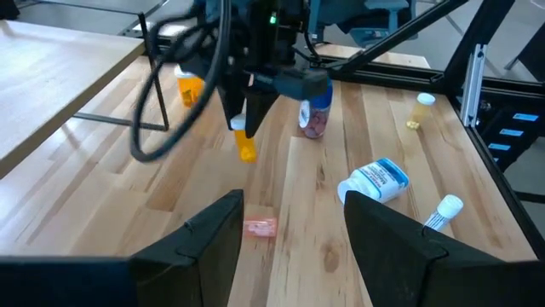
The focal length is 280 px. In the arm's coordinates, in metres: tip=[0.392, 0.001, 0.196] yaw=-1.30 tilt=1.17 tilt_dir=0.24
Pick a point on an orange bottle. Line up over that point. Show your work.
Orange bottle: at (245, 145)
Going straight down, the gripper lands: below the picture
Offset right in the picture ≈ -0.039 m
Offset up in the picture ≈ 0.207 m
Picture right, in the arm's axes = (cos(yaw), sin(yaw)) = (cos(-1.30), sin(-1.30)) = (0.267, -0.964)
Picture up, in the arm's axes = (-sin(yaw), cos(yaw)) = (0.964, 0.267)
Move = offset right × picture right + offset up × picture up = -0.039 × (0.267, -0.964) + 0.207 × (0.964, 0.267) = (0.189, 0.093) m
Goal = tip + move = (0.392, 0.001) + (0.189, 0.093) = (0.581, 0.094) m
Distance to move = √(0.189² + 0.093²) = 0.211 m
Lined up before the move (within 0.02 m)? 0.211 ≥ 0.02, so no
